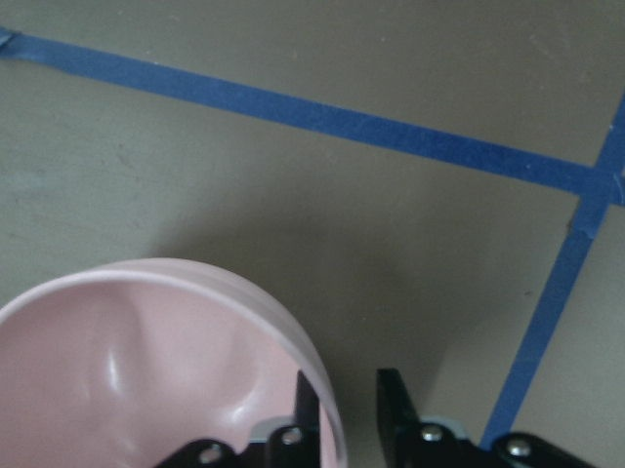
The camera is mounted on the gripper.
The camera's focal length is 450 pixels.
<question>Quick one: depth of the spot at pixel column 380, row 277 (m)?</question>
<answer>It's about 0.172 m away.</answer>
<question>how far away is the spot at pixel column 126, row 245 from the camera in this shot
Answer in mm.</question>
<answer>It's roughly 178 mm from the lens.</answer>
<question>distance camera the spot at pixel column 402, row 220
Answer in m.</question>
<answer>That's 0.166 m.</answer>
